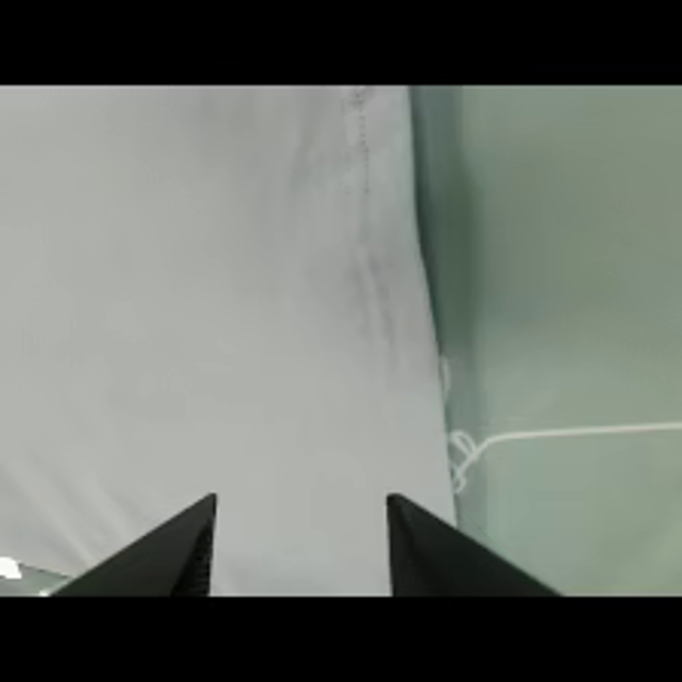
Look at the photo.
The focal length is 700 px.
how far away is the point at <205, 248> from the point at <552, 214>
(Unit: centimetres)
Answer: 12.4 cm
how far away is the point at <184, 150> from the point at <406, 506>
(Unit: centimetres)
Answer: 14.6 cm
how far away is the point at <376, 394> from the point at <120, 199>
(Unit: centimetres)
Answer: 12.7 cm
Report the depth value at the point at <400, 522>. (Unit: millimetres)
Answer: 178 mm
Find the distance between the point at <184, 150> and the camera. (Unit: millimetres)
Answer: 245 mm
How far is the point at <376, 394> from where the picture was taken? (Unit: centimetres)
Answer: 23.4 cm
